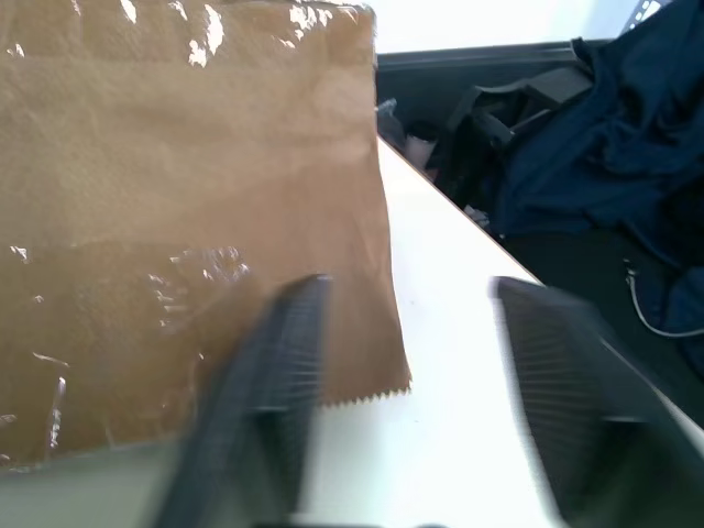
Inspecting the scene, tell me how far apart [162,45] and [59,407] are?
9.3cm

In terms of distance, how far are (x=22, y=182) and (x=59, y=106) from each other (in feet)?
0.07

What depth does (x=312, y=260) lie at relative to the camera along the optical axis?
113mm

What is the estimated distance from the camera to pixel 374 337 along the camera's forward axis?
116 mm

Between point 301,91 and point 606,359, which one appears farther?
point 301,91

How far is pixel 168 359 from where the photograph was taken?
0.316 ft

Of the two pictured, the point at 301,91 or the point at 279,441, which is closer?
the point at 279,441

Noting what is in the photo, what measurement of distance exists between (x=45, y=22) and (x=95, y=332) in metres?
0.08

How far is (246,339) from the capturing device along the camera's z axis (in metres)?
0.07

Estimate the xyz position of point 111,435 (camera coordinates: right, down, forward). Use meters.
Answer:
(-0.050, 0.036, 0.091)

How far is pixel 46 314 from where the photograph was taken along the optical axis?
92mm

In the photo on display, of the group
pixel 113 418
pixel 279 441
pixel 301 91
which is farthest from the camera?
pixel 301 91

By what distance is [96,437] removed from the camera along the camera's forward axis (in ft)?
0.30

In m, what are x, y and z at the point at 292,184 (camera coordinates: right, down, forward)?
(-0.015, -0.022, 0.120)

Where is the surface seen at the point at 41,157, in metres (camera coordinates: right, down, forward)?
(-0.071, -0.025, 0.100)

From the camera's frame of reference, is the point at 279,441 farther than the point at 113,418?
No

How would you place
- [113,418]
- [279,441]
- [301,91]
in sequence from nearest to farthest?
[279,441], [113,418], [301,91]

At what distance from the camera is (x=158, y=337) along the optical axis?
97 millimetres

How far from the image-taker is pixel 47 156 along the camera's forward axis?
101 mm

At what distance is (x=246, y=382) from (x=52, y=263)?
6.1 cm

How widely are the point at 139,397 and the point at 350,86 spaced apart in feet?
0.34

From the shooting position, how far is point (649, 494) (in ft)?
0.21

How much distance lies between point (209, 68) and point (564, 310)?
10.7 centimetres
